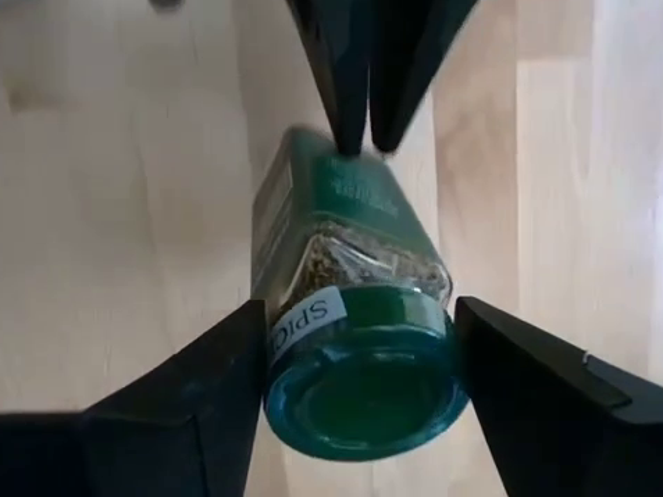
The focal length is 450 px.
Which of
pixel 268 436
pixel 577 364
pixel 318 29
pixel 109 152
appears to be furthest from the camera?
pixel 268 436

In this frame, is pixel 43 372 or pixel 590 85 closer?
pixel 43 372

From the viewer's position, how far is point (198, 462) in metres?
0.062

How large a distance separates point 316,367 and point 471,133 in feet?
0.607

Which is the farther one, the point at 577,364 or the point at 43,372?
the point at 43,372

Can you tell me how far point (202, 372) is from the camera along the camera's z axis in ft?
0.228

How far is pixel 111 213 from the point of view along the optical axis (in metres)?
0.194

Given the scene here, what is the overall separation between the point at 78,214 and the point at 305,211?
126mm

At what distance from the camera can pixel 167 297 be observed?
207 millimetres

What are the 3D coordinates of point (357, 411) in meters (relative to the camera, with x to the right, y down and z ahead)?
(0.005, 0.034, 0.095)

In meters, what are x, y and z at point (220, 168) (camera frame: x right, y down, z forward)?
(-0.051, -0.036, 0.204)

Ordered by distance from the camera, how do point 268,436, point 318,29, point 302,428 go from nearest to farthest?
point 302,428 < point 318,29 < point 268,436

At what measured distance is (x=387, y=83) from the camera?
14.4 cm

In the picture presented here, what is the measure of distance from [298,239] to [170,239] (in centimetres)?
11.3

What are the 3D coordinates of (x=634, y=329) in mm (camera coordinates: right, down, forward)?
(189, 51, 288)

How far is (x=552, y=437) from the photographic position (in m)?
0.071

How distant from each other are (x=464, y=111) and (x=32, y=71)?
197 mm

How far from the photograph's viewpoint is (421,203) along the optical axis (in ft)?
0.767

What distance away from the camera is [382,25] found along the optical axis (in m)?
0.142

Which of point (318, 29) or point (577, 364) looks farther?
point (318, 29)

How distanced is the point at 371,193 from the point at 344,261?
0.035m

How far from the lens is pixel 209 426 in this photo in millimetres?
66

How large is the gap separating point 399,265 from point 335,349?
3.2 cm
